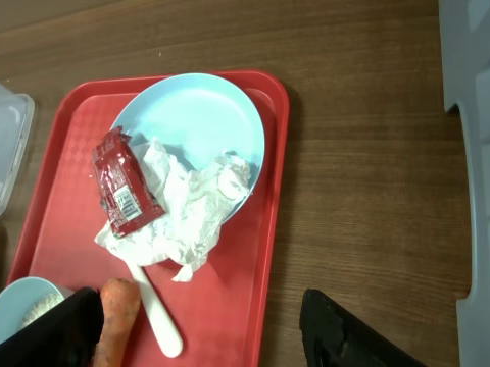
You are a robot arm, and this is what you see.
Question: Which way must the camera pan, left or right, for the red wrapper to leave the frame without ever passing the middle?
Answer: Right

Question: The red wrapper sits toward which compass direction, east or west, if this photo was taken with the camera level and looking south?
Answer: East

